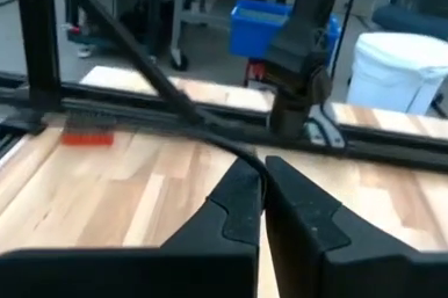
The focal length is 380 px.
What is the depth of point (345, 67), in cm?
288.8
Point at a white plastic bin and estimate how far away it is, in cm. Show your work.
Pixel: (404, 62)
Edges: (353, 65), (445, 78)
Apparent size = √((445 − 353)² + (78 − 65)²) = 93 px
Actual size ≈ 38.1 cm
Depth = focal length × actual size / apparent size = 380 × 38.1 / 93 = 155.7 cm
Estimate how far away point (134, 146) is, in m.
0.511
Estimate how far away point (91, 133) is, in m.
0.503
